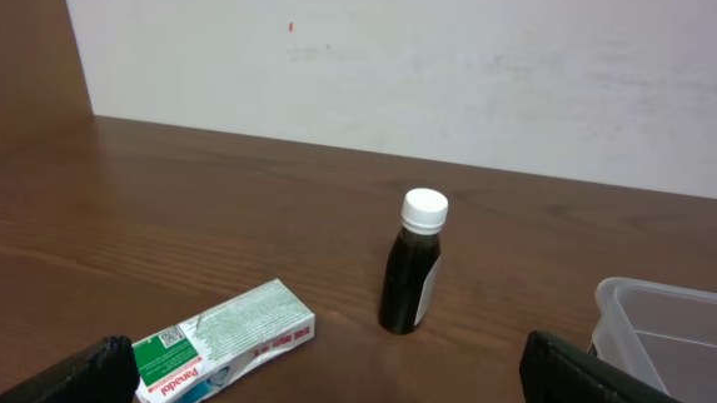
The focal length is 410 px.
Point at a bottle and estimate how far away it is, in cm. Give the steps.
Position in the image: (412, 265)
Opposite edges: (389, 255), (437, 267)
Size in pixels = sqrt((437 - 389)**2 + (267 - 255)**2) = 49 px
True size ~ 3.5 cm
Depth = focal length * true size / size in pixels = 410 * 3.5 / 49 = 29.3 cm
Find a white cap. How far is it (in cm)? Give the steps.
Position in the image: (426, 202)
Opposite edges: (419, 232), (430, 189)
Size in pixels = sqrt((430 - 419)**2 + (232 - 189)**2) = 44 px
True size ~ 3.1 cm
Depth = focal length * true size / size in pixels = 410 * 3.1 / 44 = 28.9 cm
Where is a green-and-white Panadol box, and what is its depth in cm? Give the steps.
Position in the image: (195, 357)
Opposite edges: (202, 314), (238, 379)
Size in pixels = sqrt((238 - 202)**2 + (379 - 314)**2) = 74 px
True size ~ 5.0 cm
Depth = focal length * true size / size in pixels = 410 * 5.0 / 74 = 27.7 cm
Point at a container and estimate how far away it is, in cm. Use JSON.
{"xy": [655, 336], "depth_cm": 21.9}
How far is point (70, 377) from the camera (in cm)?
7.3
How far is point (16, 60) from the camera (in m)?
0.553
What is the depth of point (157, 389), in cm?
23.7
